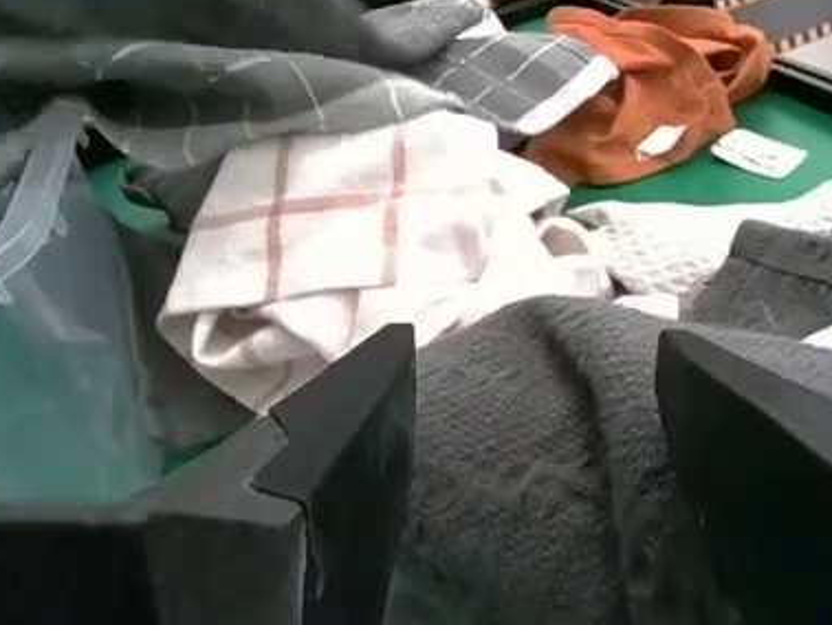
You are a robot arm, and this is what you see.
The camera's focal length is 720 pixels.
[request] If the image centre were the origin and the x-axis pointed right, would the grey towel at pixel (x=196, y=53)'s x value be negative or positive?
[reply] Negative.
[request] If you counted objects on each side of the photo's vertical midline, which side's count, left or right, would leave out the rust-orange towel at pixel (x=692, y=60)?
[reply] Left.
